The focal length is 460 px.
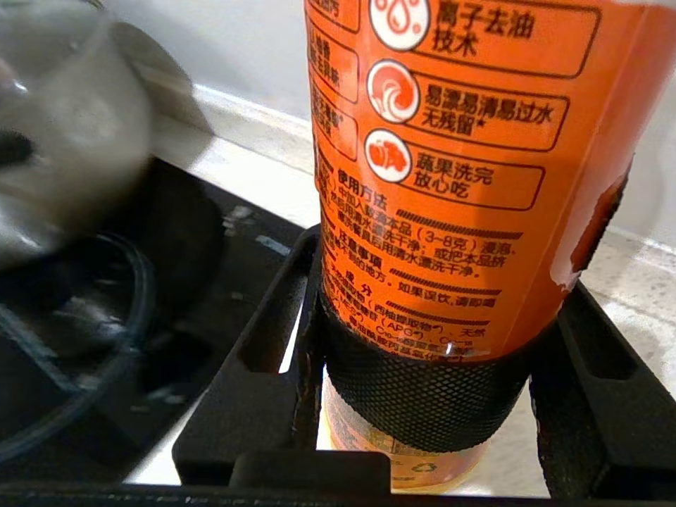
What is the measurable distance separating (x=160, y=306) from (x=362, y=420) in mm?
277

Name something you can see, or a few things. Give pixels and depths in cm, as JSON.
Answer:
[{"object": "orange soap bottle", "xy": [469, 168], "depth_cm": 5.1}]

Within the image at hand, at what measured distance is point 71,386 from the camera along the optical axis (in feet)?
1.00

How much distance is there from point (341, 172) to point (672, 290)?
25.9 centimetres

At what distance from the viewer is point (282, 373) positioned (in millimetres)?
74

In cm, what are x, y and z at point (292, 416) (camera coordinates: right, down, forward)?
(-0.7, 2.4, 6.8)

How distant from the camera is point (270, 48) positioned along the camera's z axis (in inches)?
13.81

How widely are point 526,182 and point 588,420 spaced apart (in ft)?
0.13

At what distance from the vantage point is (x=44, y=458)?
27.4 centimetres

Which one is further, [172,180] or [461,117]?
[172,180]

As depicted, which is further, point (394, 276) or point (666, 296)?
point (666, 296)

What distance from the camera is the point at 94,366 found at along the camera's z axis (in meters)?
0.31

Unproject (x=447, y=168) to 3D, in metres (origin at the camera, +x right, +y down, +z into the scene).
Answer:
(0.013, -0.010, 0.052)

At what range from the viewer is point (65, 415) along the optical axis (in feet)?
0.96

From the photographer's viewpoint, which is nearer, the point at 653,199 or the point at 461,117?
the point at 461,117

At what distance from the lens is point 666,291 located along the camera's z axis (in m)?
0.24

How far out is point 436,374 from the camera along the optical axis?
7.4cm

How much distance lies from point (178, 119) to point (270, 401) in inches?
19.15
